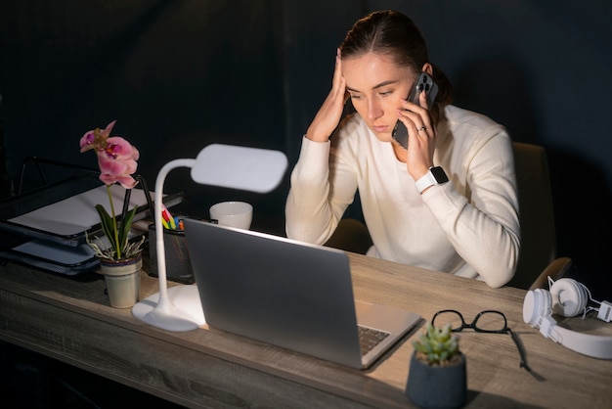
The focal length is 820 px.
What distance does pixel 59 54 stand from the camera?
2.40 m

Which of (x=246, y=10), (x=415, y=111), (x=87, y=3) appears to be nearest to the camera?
(x=415, y=111)

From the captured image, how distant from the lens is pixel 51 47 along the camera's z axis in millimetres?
2371

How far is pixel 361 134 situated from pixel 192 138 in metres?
0.92

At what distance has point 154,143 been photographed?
9.05 feet

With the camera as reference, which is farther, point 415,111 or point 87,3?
point 87,3

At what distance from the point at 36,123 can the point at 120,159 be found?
895mm

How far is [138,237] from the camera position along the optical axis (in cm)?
192

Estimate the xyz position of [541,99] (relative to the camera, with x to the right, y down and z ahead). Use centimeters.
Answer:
(81, -36, 284)

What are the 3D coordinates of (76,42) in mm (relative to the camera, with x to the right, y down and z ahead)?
(-679, -479, 2436)

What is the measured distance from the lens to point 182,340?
1.58 metres

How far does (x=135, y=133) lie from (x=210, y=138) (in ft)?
1.29

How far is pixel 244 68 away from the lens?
312 cm

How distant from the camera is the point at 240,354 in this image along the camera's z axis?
151cm

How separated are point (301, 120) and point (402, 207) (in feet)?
4.19

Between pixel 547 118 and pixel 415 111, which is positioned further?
pixel 547 118

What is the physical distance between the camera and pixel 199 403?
159 centimetres

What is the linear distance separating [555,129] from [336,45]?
899mm

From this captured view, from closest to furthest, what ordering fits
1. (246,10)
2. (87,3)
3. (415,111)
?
1. (415,111)
2. (87,3)
3. (246,10)

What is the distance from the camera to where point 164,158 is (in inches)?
111

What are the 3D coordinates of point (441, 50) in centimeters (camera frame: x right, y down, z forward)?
(49, -56, 298)

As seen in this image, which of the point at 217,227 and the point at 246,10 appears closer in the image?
the point at 217,227

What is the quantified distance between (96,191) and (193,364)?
0.75 m
